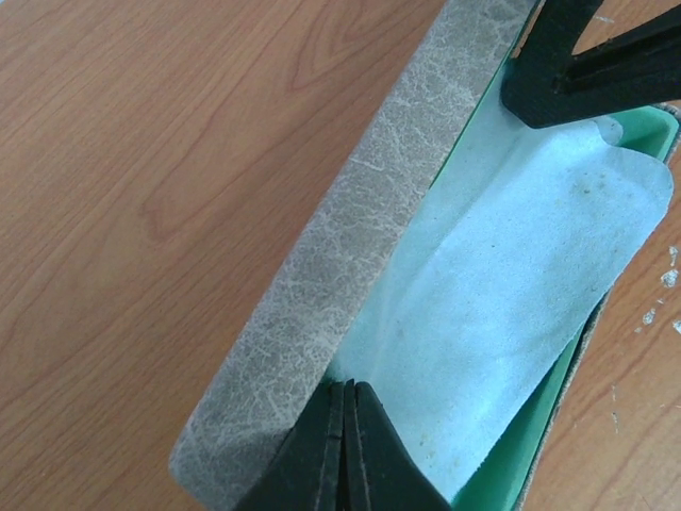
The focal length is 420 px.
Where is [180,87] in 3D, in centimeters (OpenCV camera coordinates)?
(-7.8, -8.4, 20.6)

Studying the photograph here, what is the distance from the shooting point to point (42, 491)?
157 mm

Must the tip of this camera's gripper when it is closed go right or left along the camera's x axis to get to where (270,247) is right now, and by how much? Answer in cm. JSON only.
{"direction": "left", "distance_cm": 2.8}

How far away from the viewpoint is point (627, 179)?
13.3 centimetres

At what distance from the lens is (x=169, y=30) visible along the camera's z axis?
22.0cm

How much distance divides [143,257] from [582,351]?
6.78 inches

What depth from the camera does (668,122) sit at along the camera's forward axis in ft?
0.449

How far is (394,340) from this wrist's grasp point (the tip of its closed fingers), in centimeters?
3.4

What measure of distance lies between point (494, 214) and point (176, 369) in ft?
0.428

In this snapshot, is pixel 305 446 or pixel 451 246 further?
pixel 451 246

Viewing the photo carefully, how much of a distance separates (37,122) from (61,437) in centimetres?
15.9

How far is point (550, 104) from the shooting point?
11.2cm

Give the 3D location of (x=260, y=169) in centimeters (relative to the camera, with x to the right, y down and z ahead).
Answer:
(-3.4, -3.8, 18.3)

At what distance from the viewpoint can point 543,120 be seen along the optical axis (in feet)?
0.384

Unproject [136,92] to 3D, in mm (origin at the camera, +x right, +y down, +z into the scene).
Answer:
(-102, -84, 210)

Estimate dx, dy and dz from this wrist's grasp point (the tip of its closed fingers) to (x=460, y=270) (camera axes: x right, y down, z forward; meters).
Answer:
(0.037, -0.030, 0.035)

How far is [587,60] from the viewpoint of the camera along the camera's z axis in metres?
0.108

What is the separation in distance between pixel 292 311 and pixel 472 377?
0.244ft

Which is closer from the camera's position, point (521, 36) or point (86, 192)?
point (521, 36)

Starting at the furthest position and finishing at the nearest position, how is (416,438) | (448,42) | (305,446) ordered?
1. (416,438)
2. (448,42)
3. (305,446)

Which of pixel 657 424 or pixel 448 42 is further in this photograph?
pixel 657 424

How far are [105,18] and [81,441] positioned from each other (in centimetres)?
22.0

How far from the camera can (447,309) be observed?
127mm

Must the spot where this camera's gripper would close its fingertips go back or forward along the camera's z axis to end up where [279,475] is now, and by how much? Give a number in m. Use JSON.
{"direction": "back", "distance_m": 0.038}

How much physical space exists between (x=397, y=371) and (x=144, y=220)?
13.2cm

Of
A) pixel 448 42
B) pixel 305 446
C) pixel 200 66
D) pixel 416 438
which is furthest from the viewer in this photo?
pixel 200 66

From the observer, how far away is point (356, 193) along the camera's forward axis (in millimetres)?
80
